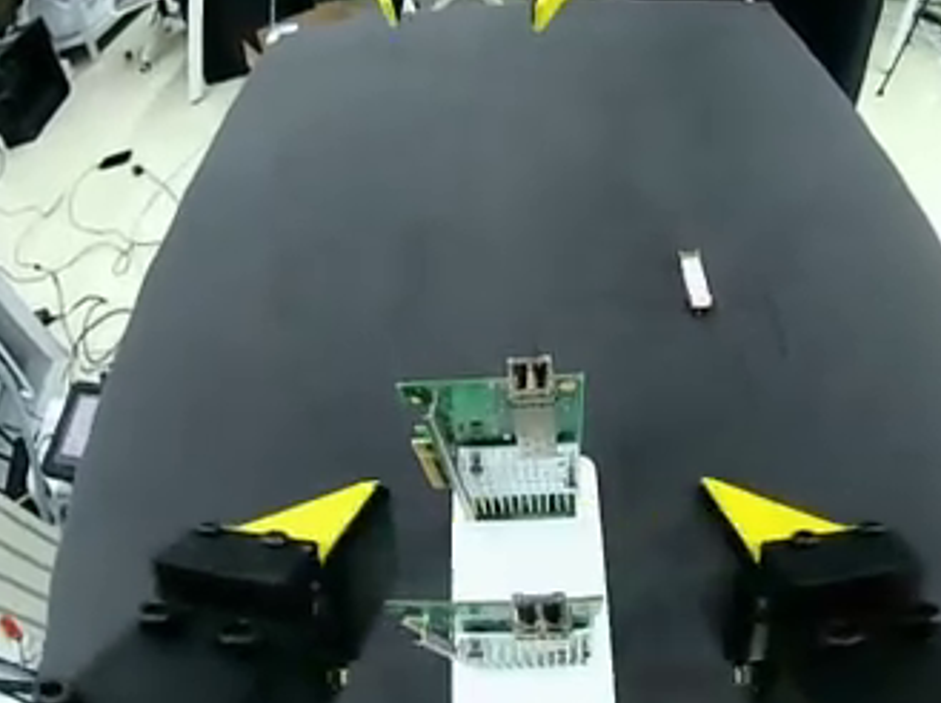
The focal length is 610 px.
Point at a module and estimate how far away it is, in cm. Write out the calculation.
Position in the image: (496, 438)
Edge pixels: (414, 445), (582, 433)
Size in the image = sqrt((582 - 414)^2 + (445 - 433)^2) = 168 px
True size ≈ 6.8 cm
Distance from the camera = focal length * true size / size in the image = 610 * 6.8 / 168 = 24.7 cm
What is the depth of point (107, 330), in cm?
132.9
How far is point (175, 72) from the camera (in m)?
2.27
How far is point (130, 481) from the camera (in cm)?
31.8
